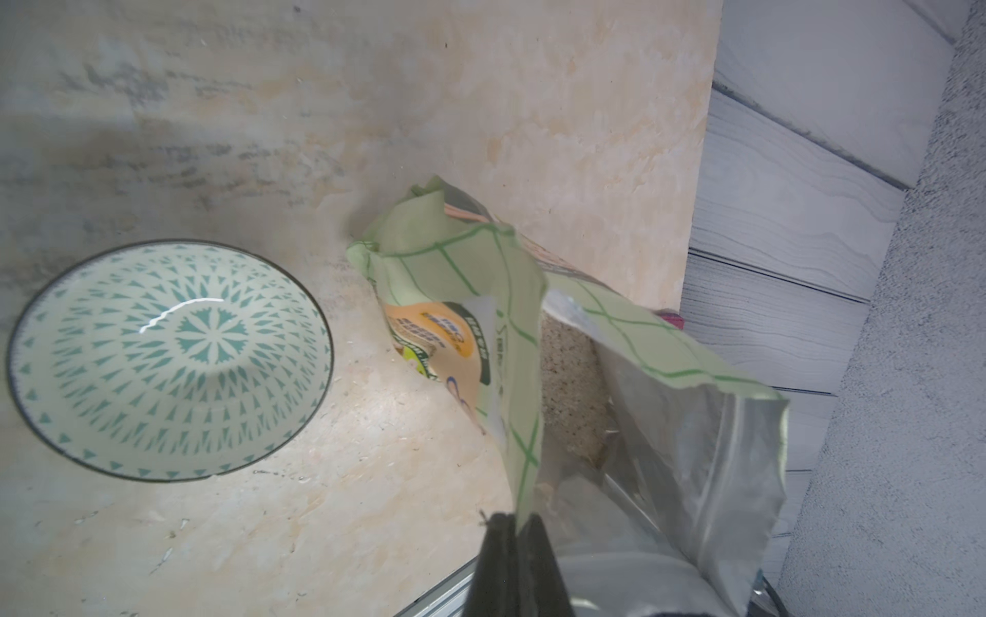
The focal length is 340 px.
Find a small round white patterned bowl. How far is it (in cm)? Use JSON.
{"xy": [169, 356], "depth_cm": 19.5}
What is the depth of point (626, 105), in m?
0.36
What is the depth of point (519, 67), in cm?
28.3
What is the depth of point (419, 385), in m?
0.31
